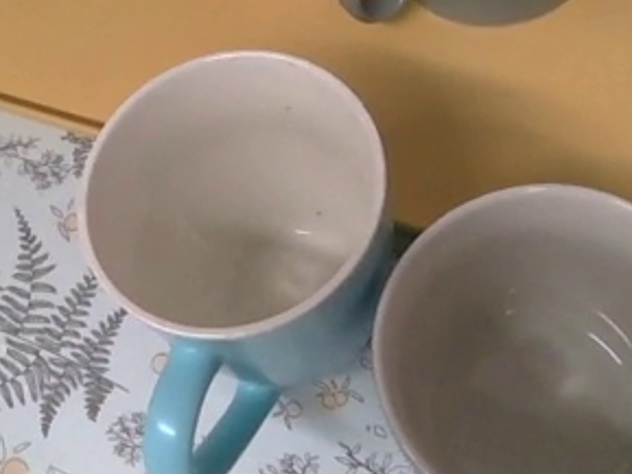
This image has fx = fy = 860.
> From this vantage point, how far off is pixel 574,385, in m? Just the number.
0.285
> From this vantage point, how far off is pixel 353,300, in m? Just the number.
0.225
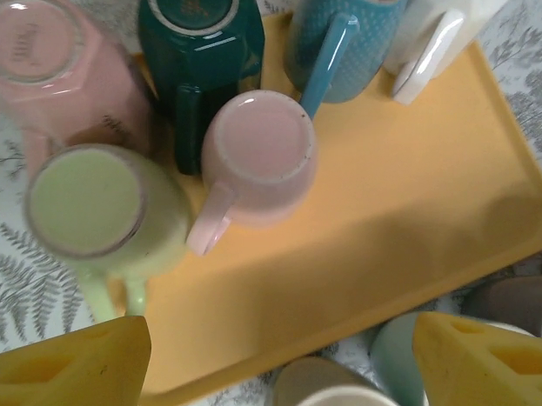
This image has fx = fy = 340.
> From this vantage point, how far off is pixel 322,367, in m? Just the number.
0.208
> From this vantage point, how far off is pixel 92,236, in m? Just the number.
0.161
